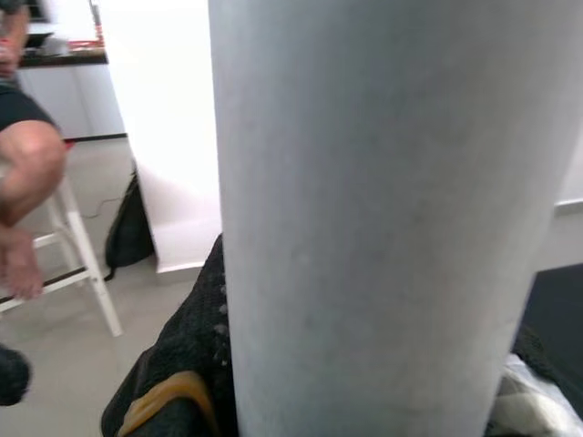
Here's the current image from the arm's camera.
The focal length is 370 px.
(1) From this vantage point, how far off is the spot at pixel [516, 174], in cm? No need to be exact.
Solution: 5 cm.
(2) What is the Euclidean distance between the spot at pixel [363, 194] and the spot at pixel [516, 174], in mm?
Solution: 20 mm.
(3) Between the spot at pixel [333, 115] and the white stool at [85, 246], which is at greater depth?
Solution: The white stool at [85, 246].
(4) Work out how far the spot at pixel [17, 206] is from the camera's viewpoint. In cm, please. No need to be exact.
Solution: 86 cm.
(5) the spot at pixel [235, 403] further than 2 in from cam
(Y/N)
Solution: Y.
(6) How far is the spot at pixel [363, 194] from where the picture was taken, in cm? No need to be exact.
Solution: 5 cm.
